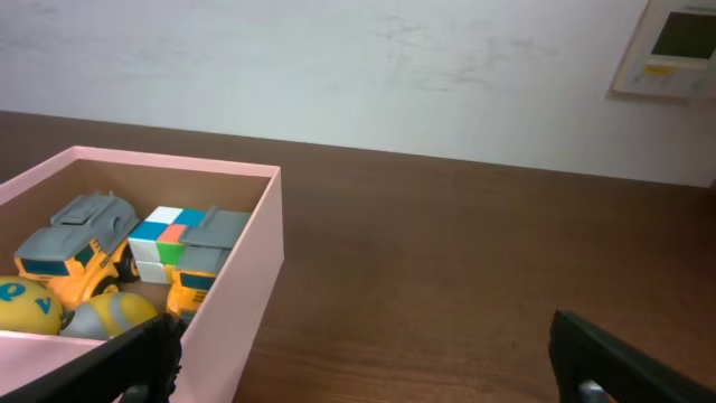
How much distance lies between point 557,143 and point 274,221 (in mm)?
495

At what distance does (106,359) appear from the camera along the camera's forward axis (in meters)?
0.07

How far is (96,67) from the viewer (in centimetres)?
58.9

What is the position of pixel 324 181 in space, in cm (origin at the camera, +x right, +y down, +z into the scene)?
(-4.2, -2.6, 51.1)

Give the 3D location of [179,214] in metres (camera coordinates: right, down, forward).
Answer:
(-0.161, 0.013, 0.333)

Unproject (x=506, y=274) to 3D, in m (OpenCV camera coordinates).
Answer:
(0.158, 0.078, 0.378)

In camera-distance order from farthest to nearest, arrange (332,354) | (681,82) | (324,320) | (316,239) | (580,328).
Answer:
(681,82) > (316,239) > (324,320) > (332,354) > (580,328)

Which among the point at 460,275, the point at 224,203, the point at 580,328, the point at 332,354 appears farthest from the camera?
the point at 460,275

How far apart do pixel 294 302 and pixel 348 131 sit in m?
0.36

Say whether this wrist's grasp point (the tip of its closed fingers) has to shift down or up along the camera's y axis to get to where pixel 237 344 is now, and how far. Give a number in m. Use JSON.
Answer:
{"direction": "down", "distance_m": 0.063}

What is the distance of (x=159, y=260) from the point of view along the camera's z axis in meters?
0.31

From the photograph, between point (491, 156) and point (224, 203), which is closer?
point (224, 203)

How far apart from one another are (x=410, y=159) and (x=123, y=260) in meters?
0.43

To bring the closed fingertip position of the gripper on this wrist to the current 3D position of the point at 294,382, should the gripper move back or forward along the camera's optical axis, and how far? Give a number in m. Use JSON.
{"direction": "forward", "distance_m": 0.167}

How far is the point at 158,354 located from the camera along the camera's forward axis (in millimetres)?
86

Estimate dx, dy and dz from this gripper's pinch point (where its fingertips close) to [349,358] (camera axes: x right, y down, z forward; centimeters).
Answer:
(-0.4, 8.8, 18.7)

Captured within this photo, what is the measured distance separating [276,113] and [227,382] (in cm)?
45.8

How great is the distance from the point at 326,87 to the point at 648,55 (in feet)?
1.52

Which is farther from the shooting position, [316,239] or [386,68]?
[386,68]

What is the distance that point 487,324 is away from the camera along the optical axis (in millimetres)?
321

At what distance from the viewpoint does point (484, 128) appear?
23.14 inches

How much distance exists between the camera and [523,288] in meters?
0.36

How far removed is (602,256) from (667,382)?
16.76 inches

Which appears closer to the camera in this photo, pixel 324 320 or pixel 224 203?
pixel 324 320

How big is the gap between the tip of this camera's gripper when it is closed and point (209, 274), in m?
0.19

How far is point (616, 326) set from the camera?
32.9 centimetres

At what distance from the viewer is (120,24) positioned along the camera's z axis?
554 millimetres
